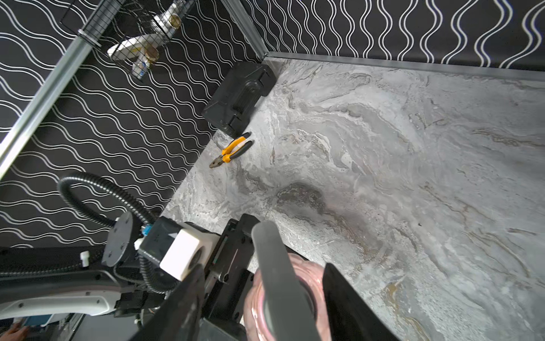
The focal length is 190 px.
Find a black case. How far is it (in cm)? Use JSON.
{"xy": [248, 82], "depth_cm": 59.9}
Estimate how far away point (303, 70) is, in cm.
58.2
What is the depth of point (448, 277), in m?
0.261
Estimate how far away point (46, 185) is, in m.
0.521
